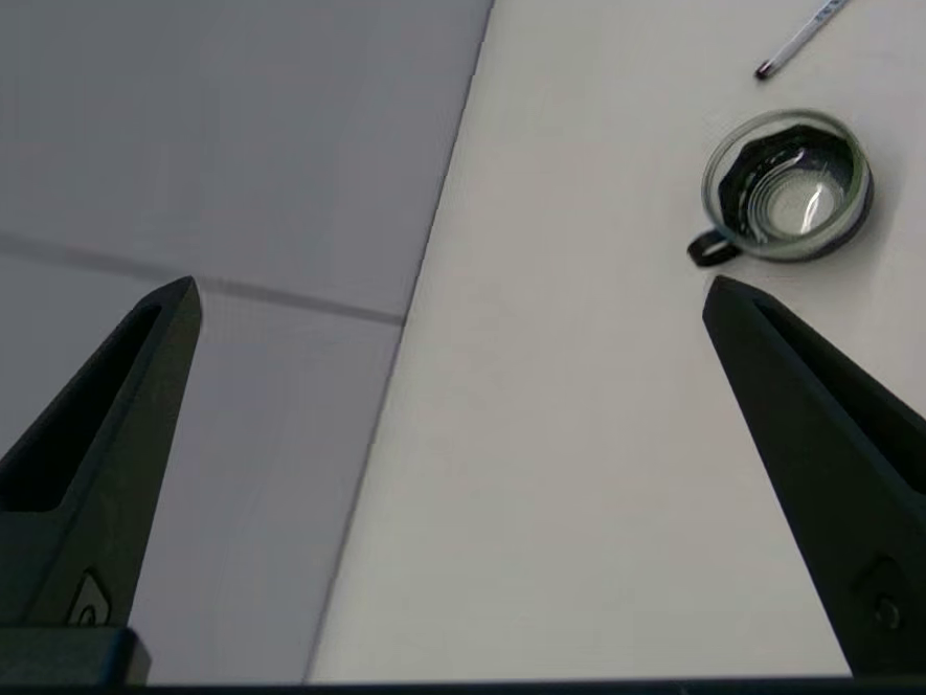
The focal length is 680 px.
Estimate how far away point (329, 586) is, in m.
0.615
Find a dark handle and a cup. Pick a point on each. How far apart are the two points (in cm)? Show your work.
Dark handle: at (715, 251), depth ≈ 39.3 cm
Cup: at (789, 183), depth ≈ 38.0 cm
Gap in the image plane ≈ 5.2 cm
Depth gap = 39.3 − 38.0 = 1.3 cm
Straight-line distance = √(gap in the image plane² + depth gap²) = √(5.2² + 1.3²) = 5.4 cm
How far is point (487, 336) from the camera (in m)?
0.534
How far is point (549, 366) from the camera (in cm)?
48.9
